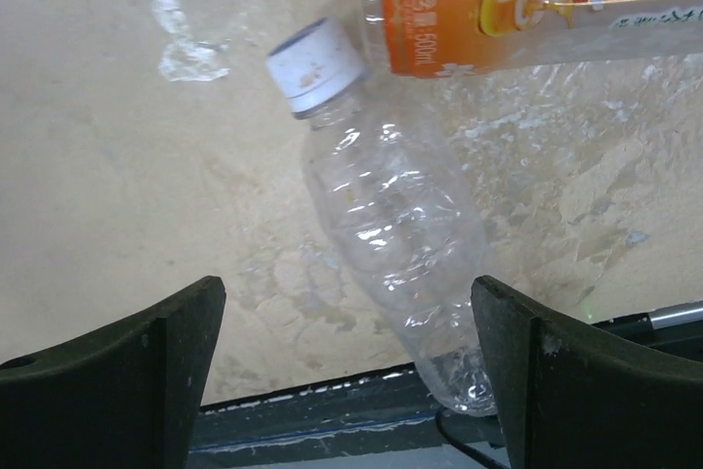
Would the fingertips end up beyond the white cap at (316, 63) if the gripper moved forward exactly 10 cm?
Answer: yes
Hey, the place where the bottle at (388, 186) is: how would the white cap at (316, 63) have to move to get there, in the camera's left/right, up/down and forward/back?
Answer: 3.0 cm right, 3.2 cm down, 6.8 cm forward
